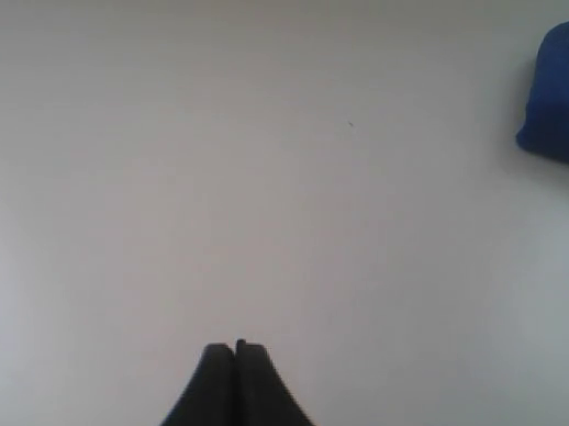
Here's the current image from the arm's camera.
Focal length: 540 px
Work out where to send the fingers, relative to themselves, to reach the blue towel @ <553, 92>.
=> I'd say 19.7 centimetres to the right, 3.9 centimetres up and 24.1 centimetres forward.
